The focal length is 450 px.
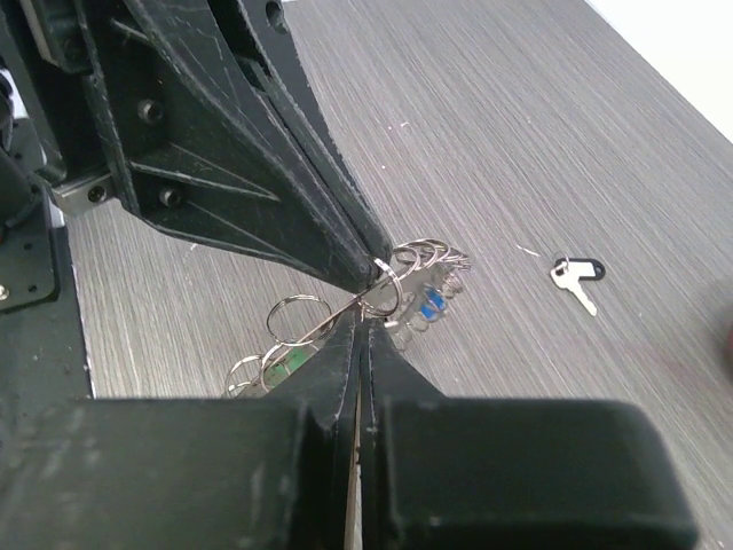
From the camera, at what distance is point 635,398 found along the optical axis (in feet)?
1.159

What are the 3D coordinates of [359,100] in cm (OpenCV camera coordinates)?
(-1.0, -18.8, 48.3)

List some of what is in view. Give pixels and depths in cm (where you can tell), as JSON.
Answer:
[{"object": "table", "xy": [573, 279], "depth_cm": 39.9}, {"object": "small silver ring", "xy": [388, 288]}]

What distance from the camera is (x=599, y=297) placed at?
0.395 meters

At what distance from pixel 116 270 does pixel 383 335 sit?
0.313 m

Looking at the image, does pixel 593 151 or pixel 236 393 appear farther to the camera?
pixel 593 151

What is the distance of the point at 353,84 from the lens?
0.494 meters

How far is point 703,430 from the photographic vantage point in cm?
34.7

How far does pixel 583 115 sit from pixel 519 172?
13.4 cm

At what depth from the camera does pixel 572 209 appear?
1.449 feet

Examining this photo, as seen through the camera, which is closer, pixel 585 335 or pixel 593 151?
pixel 585 335

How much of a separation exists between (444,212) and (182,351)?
0.256m

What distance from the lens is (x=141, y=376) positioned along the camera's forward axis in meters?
0.321

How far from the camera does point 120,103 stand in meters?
0.121

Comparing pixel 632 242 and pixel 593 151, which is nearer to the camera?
pixel 632 242

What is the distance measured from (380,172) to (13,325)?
0.325m

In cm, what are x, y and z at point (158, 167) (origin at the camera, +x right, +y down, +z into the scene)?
(-6.4, -3.2, 13.5)

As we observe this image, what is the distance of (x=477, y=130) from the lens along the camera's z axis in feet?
1.575
